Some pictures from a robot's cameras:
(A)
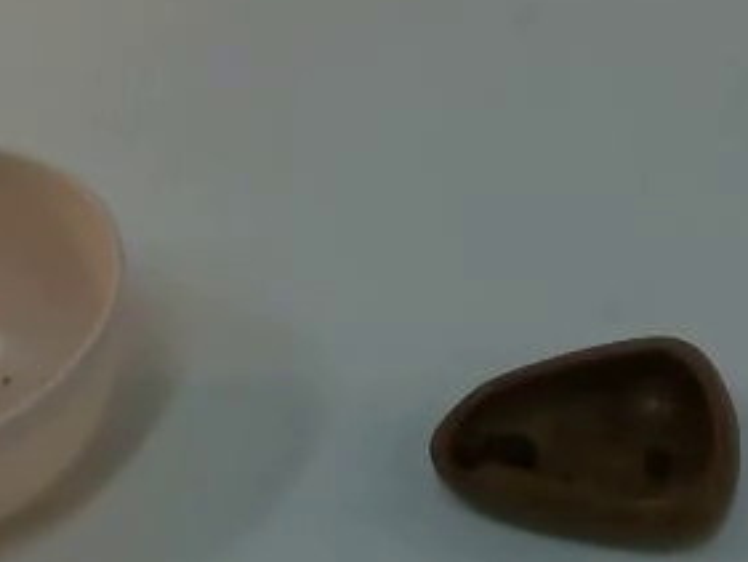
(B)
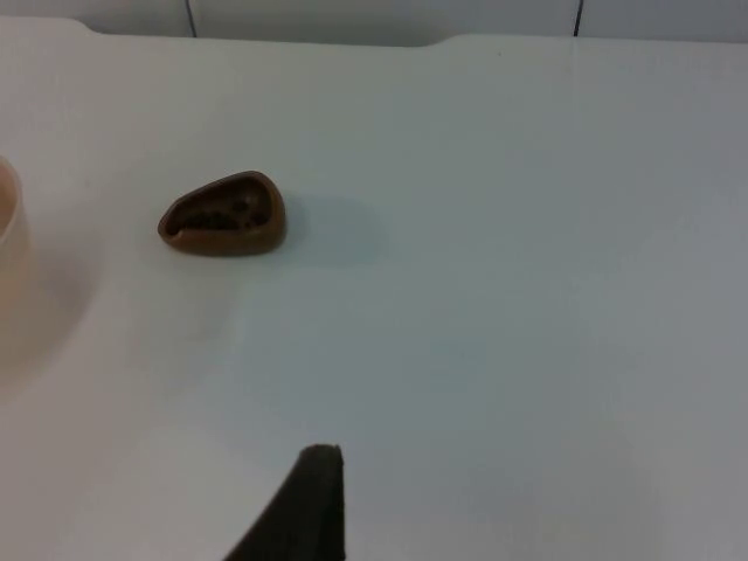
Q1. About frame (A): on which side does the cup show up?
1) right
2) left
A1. 1

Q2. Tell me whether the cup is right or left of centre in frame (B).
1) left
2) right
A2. 1

